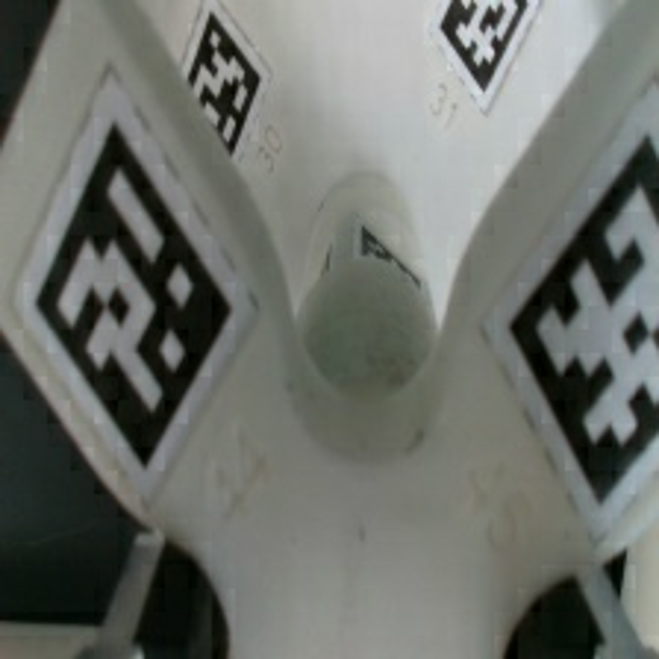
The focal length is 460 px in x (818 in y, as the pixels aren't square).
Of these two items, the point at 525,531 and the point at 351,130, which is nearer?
the point at 525,531

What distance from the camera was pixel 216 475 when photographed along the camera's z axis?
0.07 metres

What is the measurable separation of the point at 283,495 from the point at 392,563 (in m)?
0.02

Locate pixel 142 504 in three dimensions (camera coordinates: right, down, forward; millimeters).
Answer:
(-27, 15, 67)

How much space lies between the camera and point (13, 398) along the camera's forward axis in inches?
7.73

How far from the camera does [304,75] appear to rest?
0.533 ft

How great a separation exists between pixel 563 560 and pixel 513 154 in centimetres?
11.6

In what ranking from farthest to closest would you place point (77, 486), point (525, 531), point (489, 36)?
point (77, 486) > point (489, 36) > point (525, 531)

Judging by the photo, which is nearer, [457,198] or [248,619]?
[248,619]

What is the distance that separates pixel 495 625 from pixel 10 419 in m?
0.21

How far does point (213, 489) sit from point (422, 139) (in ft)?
0.40

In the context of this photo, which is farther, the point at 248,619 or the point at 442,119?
the point at 442,119

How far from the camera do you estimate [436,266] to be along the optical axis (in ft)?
0.57

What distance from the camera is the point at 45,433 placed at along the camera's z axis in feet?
0.65

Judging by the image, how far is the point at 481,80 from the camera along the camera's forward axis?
0.527 ft

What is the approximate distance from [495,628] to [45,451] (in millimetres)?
198

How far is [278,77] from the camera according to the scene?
0.16 m

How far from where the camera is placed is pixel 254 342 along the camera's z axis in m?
0.06

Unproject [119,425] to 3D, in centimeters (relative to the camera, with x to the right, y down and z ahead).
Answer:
(-2.9, 0.8, 6.4)

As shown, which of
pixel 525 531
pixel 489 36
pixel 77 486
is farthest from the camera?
pixel 77 486

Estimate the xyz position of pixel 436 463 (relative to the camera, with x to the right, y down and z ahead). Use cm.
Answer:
(1.4, 1.1, 6.4)

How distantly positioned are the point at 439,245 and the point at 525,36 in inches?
1.89

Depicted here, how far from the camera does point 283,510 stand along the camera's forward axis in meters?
0.07
